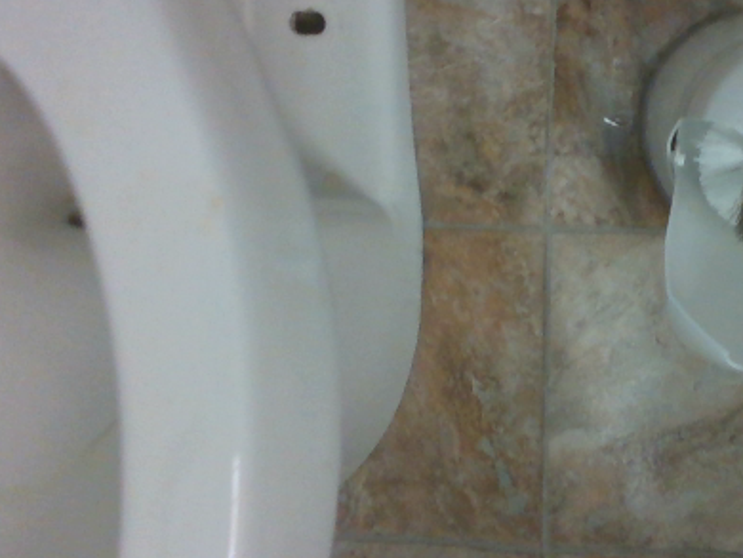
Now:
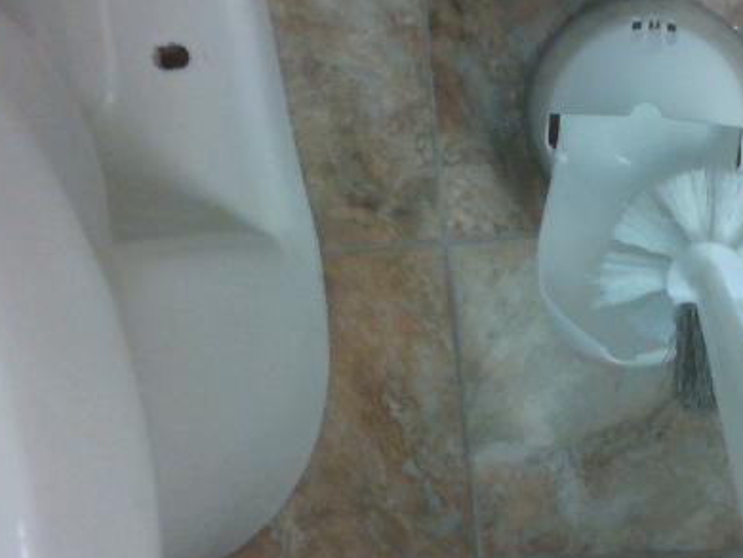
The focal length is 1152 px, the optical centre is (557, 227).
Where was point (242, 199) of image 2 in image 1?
[359, 165]
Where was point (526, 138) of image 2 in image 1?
[638, 136]
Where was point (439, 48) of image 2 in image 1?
[564, 41]
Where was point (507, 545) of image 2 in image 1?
[572, 530]
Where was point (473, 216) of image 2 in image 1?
[576, 206]
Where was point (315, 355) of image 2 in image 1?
[409, 325]
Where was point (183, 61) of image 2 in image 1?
[319, 28]
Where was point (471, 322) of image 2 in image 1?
[563, 309]
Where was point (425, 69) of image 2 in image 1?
[548, 60]
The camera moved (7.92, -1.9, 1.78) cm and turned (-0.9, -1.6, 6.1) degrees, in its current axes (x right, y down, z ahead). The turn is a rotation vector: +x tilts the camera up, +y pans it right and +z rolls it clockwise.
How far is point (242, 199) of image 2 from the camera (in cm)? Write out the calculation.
Match in image 1: (359, 165)
Lens distortion: small
Corrected for the turn = (359, 165) rotated by (0.9, 1.6, -6.1) degrees = (385, 167)
Shift in x = 385 - 242 = 143 px
Pixels from centre = 385 - 557 = -172 px
Depth = (focal length * move right - pixels from centre * move ahead) / shift = (1152 * 7.92 - (-172) * 1.78) / 143 = (9123.84 - (-306.16)) / 143 = 9430 / 143 = 65.9 cm
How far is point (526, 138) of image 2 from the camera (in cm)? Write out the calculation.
Match in image 1: (638, 136)
Lens distortion: small
Corrected for the turn = (638, 136) rotated by (0.9, 1.6, -6.1) degrees = (659, 108)
Shift in x = 659 - 526 = 133 px
Pixels from centre = 659 - 557 = 102 px
Depth = (focal length * move right - pixels from centre * move ahead) / shift = (1152 * 7.92 - 102 * 1.78) / 133 = (9123.84 - 181.56) / 133 = 8942.28 / 133 = 67.2 cm
